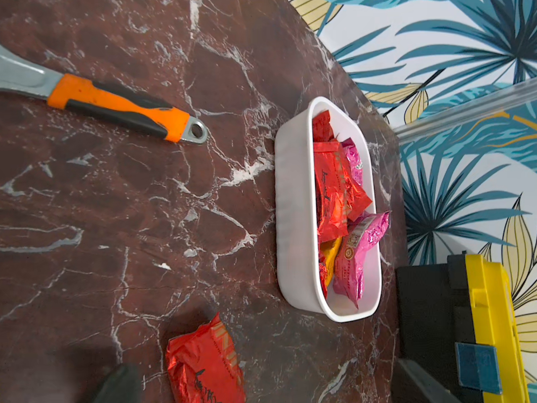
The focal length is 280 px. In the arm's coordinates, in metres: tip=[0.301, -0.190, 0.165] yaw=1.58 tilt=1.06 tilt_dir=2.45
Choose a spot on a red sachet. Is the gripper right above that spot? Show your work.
Red sachet: at (205, 375)
Where the gripper would land: (97, 334)
Gap right in the picture ≈ 0.077 m
Gap up in the picture ≈ -0.033 m
Picture right, in the arm's axes = (cos(yaw), sin(yaw)) = (cos(1.58), sin(1.58)) = (-0.009, 1.000)
Picture up, in the arm's axes = (-sin(yaw), cos(yaw)) = (-1.000, -0.009)
Move = gap right * picture right + gap up * picture up = 0.077 * (-0.009, 1.000) + (-0.033) * (-1.000, -0.009) = (0.032, 0.077) m
Target = tip + move = (0.301, -0.190) + (0.032, 0.077) = (0.333, -0.113) m
Distance to move = sqrt(0.032^2 + 0.077^2) = 0.083 m
Lined up (within 0.02 m)? 0.083 >= 0.02, so no
